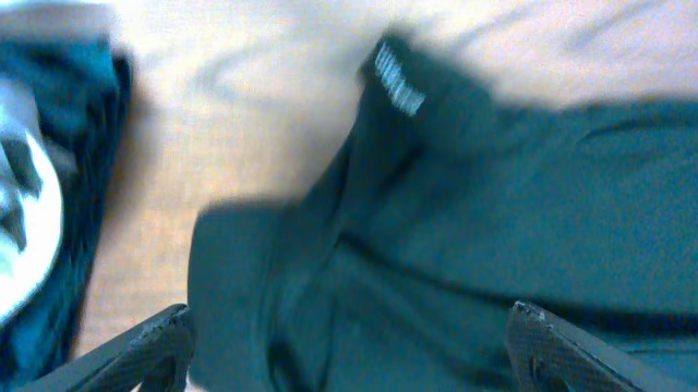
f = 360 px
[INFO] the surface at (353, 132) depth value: 10 inches
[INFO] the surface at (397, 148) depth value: 10 inches
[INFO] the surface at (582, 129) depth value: 10 inches
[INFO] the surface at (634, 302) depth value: 9 inches
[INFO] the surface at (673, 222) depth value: 10 inches
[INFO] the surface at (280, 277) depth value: 9 inches
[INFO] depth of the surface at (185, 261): 10 inches
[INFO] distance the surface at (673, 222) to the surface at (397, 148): 8 inches
